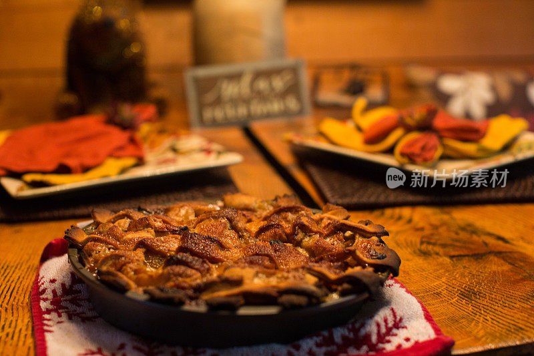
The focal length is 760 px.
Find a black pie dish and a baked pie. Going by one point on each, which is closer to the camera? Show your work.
Black pie dish: at (211, 320), depth ≈ 55.1 cm
Baked pie: at (235, 252), depth ≈ 61.4 cm
Comparison: 55.1 < 61.4
Closer to the camera: black pie dish
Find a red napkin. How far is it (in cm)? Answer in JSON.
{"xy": [458, 127], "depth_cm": 88.1}
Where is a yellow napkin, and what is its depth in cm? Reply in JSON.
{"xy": [89, 174], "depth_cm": 82.2}
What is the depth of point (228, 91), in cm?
118.3
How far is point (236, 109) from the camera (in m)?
1.189
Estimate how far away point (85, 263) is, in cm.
59.5
